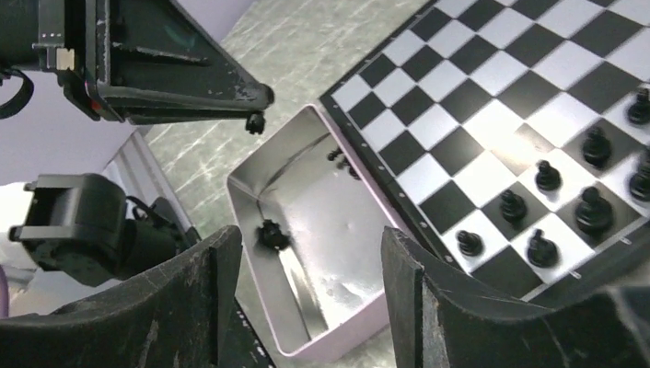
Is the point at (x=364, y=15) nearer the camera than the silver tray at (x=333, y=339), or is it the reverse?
The silver tray at (x=333, y=339).
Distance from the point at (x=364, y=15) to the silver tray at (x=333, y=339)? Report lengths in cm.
35.5 cm.
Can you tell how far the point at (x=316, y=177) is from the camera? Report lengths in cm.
38.3 cm.
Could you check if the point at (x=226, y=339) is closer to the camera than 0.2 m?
Nope.
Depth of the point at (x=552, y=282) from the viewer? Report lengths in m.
0.226 m.
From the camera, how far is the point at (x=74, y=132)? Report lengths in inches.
23.3 in.
